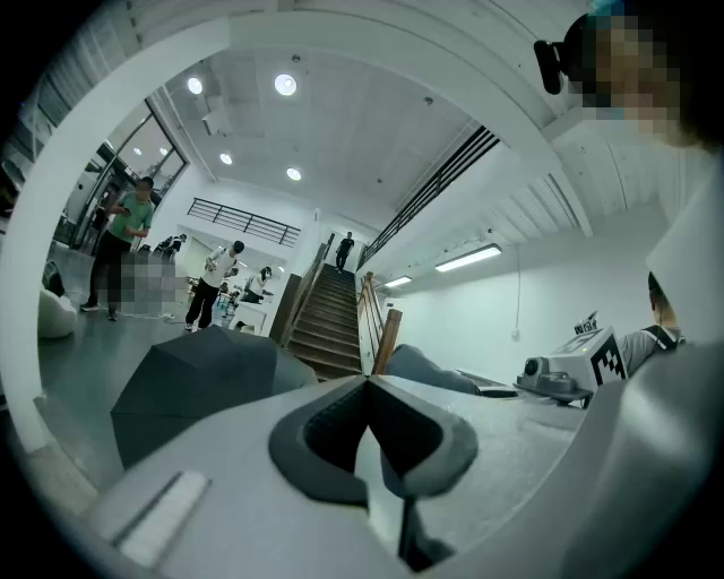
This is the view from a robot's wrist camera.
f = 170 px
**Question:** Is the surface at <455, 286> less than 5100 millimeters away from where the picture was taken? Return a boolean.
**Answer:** True

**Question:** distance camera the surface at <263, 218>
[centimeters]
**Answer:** 551.8 centimeters

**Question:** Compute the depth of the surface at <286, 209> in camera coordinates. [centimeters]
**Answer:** 587.6 centimeters

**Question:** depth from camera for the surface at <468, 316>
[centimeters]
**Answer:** 251.1 centimeters

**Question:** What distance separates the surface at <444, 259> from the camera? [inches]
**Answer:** 122.1 inches

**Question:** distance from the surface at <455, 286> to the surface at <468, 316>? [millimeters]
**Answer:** 701 millimeters

